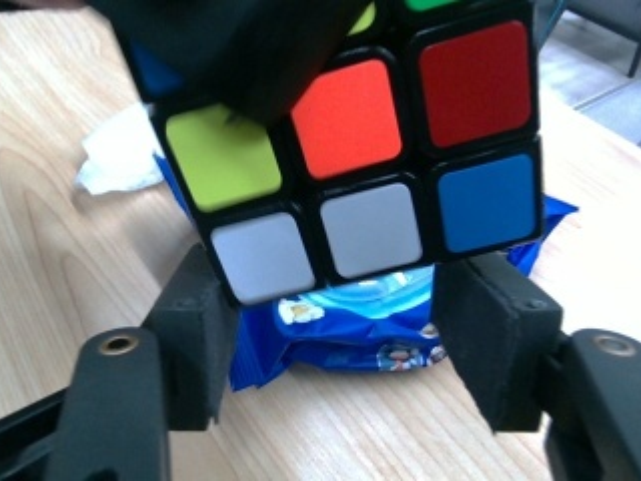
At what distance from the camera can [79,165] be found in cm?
23.8

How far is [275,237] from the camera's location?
87 millimetres

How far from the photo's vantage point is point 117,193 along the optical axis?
23.0cm

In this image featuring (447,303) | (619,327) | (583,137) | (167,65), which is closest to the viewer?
(167,65)

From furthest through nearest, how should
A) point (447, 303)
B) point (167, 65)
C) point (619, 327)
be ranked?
point (619, 327)
point (447, 303)
point (167, 65)

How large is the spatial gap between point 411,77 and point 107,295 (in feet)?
0.55

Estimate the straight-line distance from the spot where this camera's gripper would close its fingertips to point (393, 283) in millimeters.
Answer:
104

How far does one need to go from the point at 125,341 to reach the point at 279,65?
5.0 cm

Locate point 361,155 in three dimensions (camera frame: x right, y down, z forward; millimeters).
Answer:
(8, -16, 81)

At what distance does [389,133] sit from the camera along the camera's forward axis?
8.0 cm

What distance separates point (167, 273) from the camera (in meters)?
0.20

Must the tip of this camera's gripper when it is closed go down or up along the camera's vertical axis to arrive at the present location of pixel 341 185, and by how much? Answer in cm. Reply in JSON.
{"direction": "up", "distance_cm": 1.9}

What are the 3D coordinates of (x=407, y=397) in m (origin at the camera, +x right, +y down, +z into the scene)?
(0.037, 0.068, 0.188)

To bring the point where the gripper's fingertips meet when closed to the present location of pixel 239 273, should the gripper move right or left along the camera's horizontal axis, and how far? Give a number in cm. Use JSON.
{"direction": "left", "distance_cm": 1.8}

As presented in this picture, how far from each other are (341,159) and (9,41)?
351mm

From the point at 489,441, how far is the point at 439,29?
0.558 ft

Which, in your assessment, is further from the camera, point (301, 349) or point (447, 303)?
point (301, 349)

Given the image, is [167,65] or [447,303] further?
[447,303]

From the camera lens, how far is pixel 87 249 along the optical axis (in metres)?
0.20

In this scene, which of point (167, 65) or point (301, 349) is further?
point (301, 349)

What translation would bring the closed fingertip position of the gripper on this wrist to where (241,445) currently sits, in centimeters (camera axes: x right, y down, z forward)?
(-3.3, 6.7, 4.6)

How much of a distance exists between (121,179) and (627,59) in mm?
3616

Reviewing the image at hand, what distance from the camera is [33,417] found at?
0.06m

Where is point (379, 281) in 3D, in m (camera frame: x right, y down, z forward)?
(0.028, 0.020, 0.208)

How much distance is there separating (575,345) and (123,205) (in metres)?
0.22

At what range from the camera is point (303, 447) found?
164 mm

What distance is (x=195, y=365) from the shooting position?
0.07m
